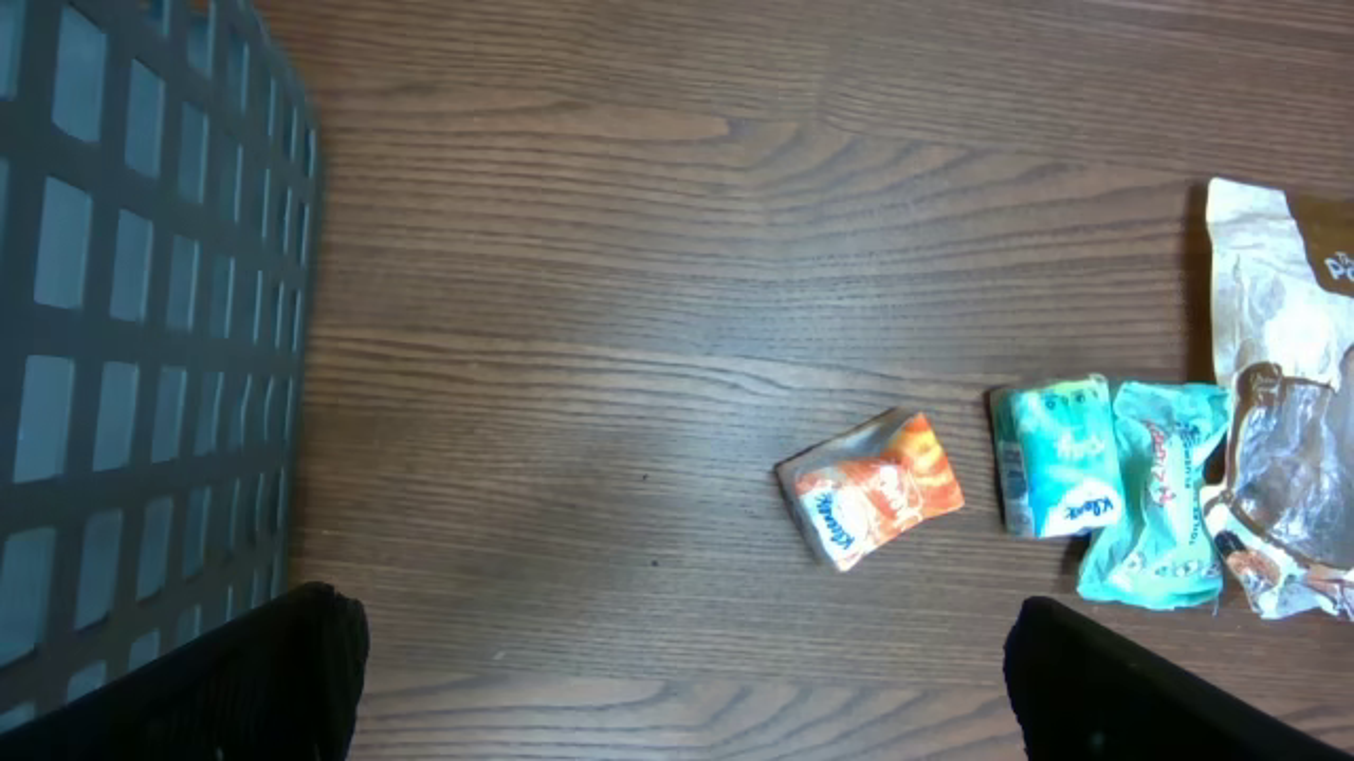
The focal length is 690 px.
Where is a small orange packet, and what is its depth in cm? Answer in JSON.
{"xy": [872, 483], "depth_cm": 31.6}
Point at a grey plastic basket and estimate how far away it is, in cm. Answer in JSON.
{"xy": [161, 178], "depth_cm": 17.5}
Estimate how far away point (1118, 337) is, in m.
0.368
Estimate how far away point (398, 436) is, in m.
0.328
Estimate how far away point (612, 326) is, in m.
0.340
